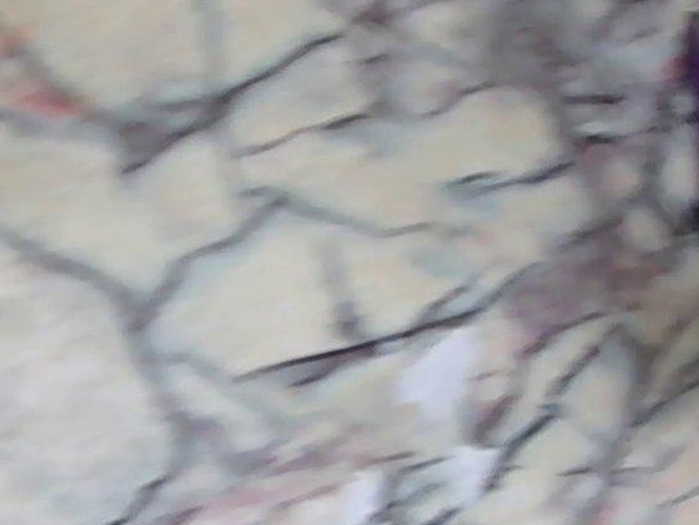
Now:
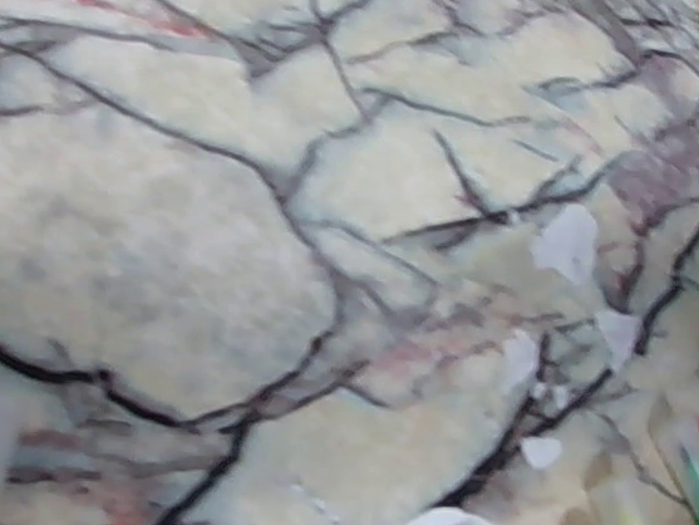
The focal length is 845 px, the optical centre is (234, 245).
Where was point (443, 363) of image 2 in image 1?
[277, 508]
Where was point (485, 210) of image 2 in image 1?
[356, 339]
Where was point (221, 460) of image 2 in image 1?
out of view
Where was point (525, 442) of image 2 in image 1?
out of view
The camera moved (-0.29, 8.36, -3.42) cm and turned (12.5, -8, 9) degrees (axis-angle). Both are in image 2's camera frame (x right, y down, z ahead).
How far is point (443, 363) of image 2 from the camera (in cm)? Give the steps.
In image 1: (277, 508)
Lens distortion: too large to triangulate
Estimated depth ≈ 24.2 cm
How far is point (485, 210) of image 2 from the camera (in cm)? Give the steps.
In image 1: (356, 339)
Lens distortion: too large to triangulate
Estimated depth ≈ 26.7 cm
